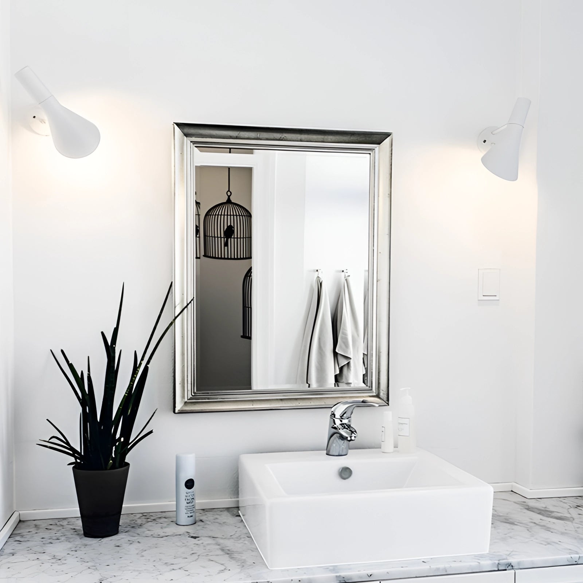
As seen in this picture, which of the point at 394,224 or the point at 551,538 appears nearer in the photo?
the point at 551,538

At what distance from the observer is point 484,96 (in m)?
1.70

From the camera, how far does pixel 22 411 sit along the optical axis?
1.47m

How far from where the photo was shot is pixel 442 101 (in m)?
1.68

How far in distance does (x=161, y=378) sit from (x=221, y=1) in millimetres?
979

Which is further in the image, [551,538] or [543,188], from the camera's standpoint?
[543,188]

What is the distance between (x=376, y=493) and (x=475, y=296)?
0.73 metres

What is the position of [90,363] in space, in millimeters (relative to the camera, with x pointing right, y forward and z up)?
(-503, 1505, -180)

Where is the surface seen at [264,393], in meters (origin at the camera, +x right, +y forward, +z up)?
(-0.07, 1.58, -0.27)

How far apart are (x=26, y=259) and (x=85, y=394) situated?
38cm

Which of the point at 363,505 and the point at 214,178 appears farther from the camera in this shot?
the point at 214,178

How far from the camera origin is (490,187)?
67.2 inches

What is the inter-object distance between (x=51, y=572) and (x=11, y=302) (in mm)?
625

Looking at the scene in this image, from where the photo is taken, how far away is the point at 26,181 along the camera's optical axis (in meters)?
1.46

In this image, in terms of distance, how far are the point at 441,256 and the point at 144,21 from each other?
993 mm

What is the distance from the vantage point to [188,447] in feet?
5.09

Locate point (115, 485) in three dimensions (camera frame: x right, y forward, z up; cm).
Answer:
(-39, 133, -43)

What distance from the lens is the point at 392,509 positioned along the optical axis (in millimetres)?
1193

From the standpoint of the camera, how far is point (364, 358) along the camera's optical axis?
5.39 feet

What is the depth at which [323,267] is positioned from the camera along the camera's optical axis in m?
1.61

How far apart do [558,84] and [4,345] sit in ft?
5.17
